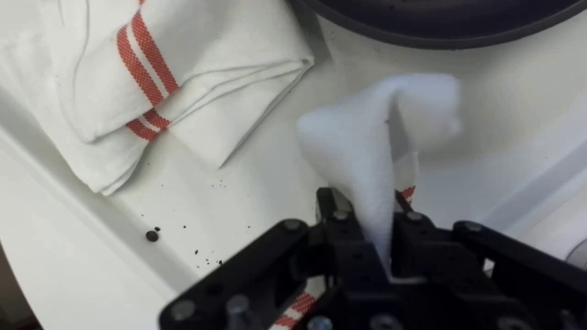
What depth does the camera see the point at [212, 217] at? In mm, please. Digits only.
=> 292
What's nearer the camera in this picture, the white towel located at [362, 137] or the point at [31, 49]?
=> white towel located at [362, 137]
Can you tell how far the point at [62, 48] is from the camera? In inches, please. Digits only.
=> 10.0
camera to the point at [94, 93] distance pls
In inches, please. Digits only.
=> 8.7
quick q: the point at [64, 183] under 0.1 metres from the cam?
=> No.
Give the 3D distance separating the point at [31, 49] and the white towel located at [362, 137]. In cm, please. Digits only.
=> 26.3
